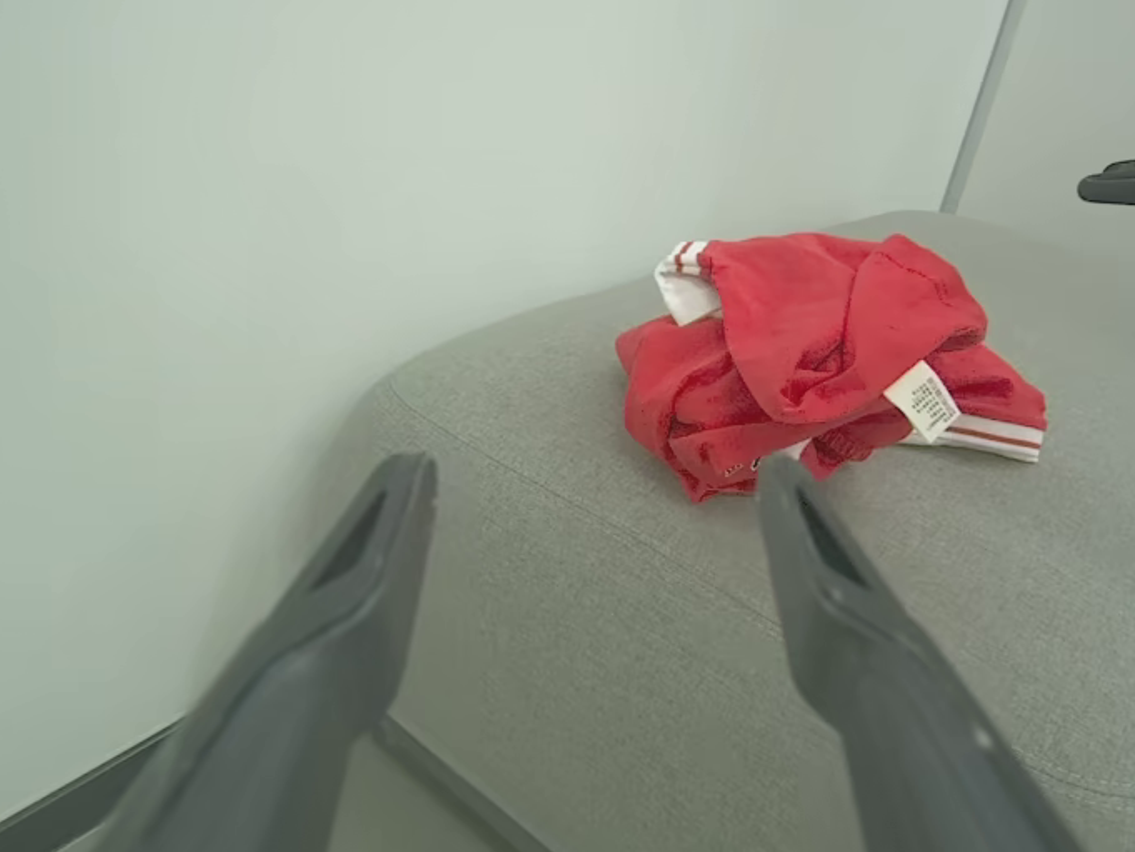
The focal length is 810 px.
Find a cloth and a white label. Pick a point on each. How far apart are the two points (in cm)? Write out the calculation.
Cloth: pixel (759, 384), depth ≈ 37.6 cm
White label: pixel (914, 392), depth ≈ 36.1 cm
Gap in the image plane ≈ 6.6 cm
Depth gap = 37.6 − 36.1 = 1.5 cm
Straight-line distance = √(gap in the image plane² + depth gap²) = √(6.6² + 1.5²) = 6.8 cm
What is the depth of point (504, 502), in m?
0.455
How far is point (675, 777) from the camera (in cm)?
41.2
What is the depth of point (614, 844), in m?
0.450
